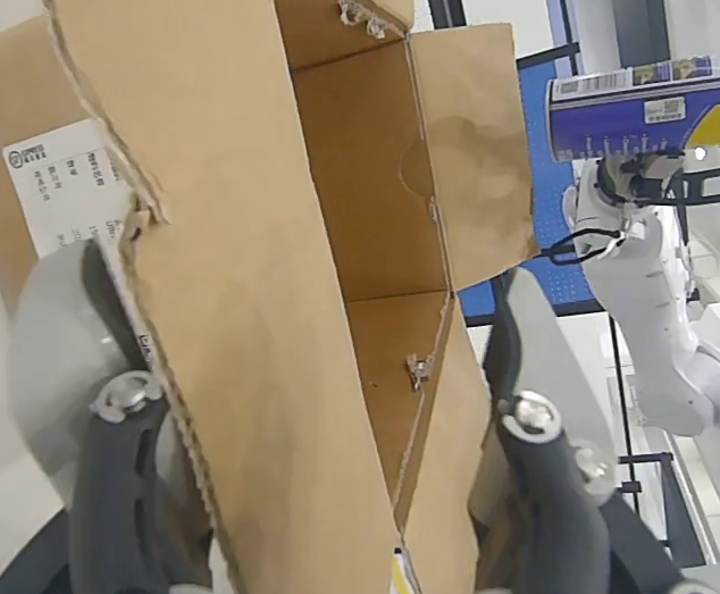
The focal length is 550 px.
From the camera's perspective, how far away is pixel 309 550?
126 mm

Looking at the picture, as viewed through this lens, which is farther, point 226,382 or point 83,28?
point 226,382

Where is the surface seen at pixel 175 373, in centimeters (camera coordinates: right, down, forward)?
(-3.1, 1.3, 8.9)

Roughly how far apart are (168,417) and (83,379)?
0.015 meters

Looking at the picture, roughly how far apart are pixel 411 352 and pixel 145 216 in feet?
1.051

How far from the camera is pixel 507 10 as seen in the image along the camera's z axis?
2.746 metres

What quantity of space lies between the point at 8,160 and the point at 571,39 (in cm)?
308.6

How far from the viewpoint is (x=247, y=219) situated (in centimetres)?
12.4

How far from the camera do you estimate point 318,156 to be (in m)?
0.490

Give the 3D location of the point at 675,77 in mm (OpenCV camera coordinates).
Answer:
(223, -155, 377)

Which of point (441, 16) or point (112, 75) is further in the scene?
point (441, 16)

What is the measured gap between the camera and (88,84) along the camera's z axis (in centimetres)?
8.0

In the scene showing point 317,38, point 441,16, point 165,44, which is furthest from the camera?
point 441,16

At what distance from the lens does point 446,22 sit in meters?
0.939

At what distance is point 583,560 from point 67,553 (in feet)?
0.235

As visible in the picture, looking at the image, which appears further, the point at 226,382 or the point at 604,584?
the point at 226,382

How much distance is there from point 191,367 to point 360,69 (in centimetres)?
41.7

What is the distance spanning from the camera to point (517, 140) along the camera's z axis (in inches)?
20.19

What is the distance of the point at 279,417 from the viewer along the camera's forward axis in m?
0.123

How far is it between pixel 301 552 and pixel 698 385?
28.09 inches

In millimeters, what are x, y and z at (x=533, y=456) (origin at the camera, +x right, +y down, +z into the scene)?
(26, 24, 84)

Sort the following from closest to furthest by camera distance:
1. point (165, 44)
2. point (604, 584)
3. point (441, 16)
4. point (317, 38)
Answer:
point (604, 584) → point (165, 44) → point (317, 38) → point (441, 16)

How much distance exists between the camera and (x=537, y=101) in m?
2.925
